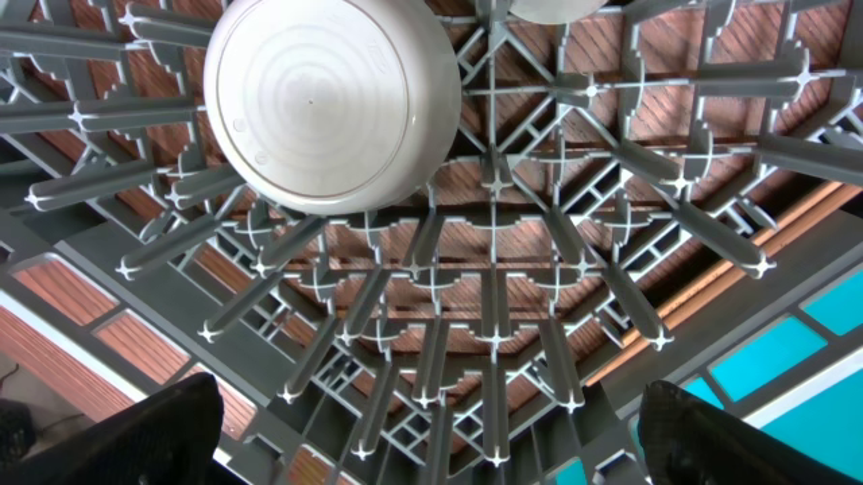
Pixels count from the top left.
shift to point the gripper at the white bowl at [333, 82]: Left 2 inches, up 2 inches.
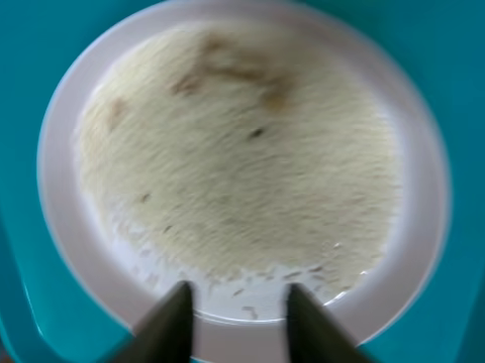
shift to point the gripper at the teal serving tray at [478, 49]: Right 4 inches, up 3 inches.
